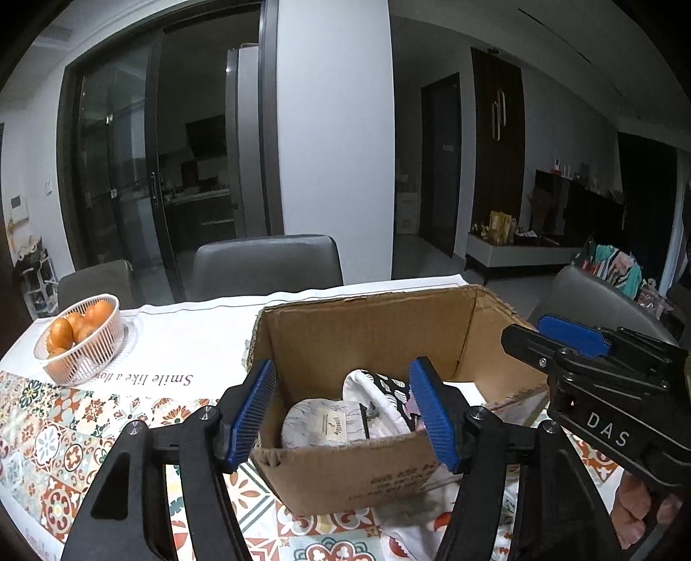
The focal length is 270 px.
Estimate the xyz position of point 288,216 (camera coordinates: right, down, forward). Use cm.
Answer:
(-27.2, -39.3, 129.4)

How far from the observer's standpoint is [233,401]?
0.272 feet

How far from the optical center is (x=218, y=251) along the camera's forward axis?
0.589 m

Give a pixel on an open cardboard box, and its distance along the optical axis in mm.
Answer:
(372,328), 264 mm

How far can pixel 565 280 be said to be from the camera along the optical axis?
0.404 m

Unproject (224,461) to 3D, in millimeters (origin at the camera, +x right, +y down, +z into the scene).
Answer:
(-34, 48, 59)

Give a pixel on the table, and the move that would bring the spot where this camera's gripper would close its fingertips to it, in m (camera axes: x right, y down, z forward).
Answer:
[216,334], offset (-0.233, 0.041, 0.318)

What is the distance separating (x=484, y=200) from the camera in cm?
217.5

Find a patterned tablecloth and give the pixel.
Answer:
[52,427]

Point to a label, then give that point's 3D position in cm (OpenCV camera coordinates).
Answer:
[324,425], at (-1.6, 11.8, 21.7)

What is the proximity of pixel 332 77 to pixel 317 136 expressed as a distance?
1.099 feet

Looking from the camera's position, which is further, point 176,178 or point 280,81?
point 176,178

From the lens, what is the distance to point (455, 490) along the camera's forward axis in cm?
19.7

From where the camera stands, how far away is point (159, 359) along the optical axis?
0.378 meters

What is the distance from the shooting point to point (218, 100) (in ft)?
7.840

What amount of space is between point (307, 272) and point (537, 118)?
307.6 cm

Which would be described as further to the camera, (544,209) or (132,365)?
(544,209)

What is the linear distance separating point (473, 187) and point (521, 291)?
3.470 ft

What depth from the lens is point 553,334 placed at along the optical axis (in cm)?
14.0

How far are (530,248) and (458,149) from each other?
122.7cm

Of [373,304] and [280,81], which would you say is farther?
[280,81]
